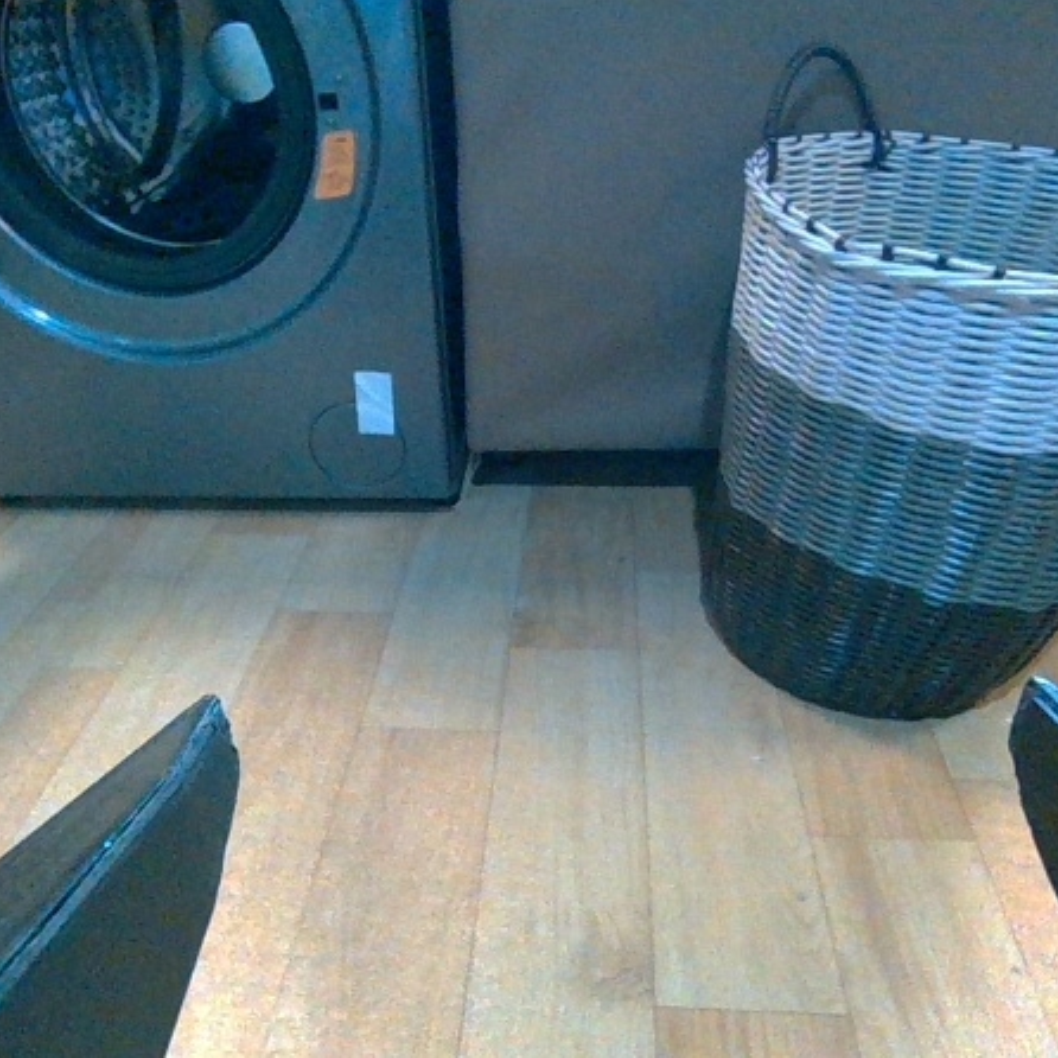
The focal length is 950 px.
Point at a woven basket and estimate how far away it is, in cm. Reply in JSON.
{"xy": [992, 345], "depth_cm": 64.7}
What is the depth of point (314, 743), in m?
0.832
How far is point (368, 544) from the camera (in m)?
1.089
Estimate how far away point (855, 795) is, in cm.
77.5
